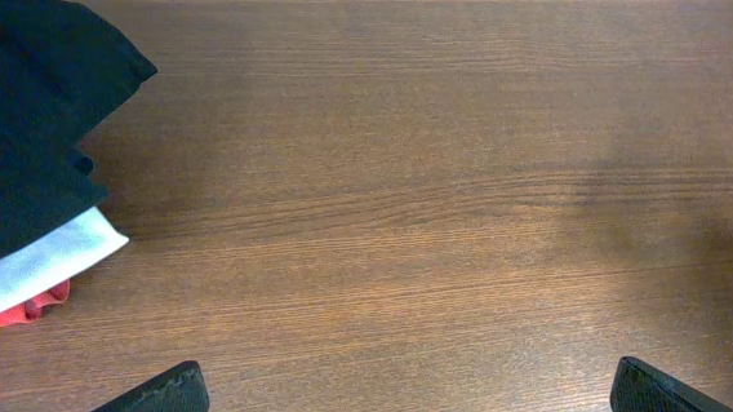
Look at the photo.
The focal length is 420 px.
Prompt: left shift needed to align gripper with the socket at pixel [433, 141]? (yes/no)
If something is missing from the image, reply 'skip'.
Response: skip

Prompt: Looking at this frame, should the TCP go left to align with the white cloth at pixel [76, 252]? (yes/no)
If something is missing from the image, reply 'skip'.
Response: Yes.

